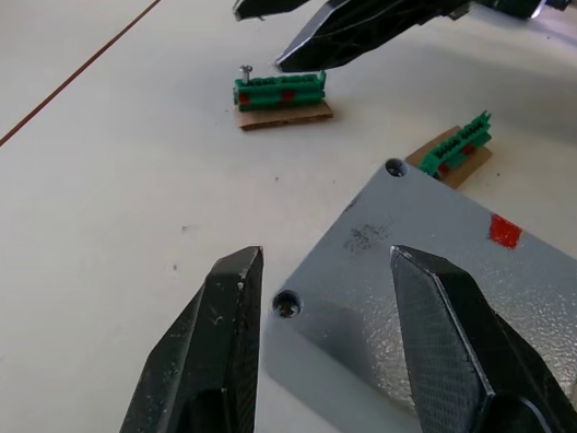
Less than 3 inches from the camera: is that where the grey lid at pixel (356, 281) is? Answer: No.
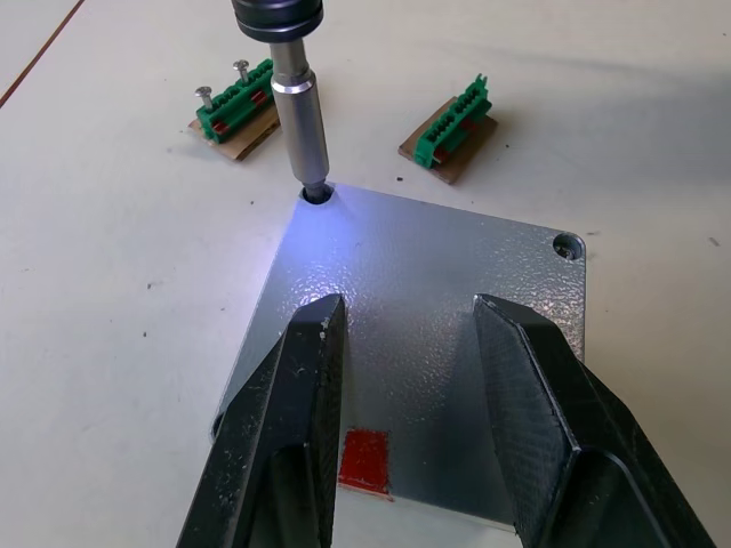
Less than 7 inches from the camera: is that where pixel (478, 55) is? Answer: No.
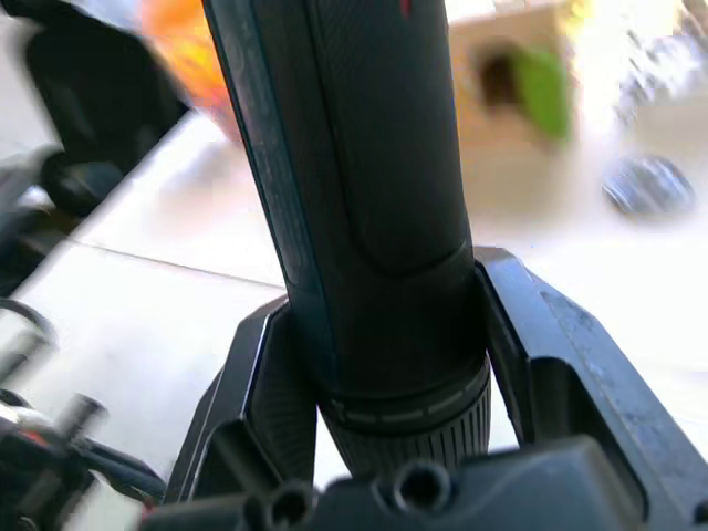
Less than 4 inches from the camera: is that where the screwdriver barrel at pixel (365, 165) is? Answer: Yes.
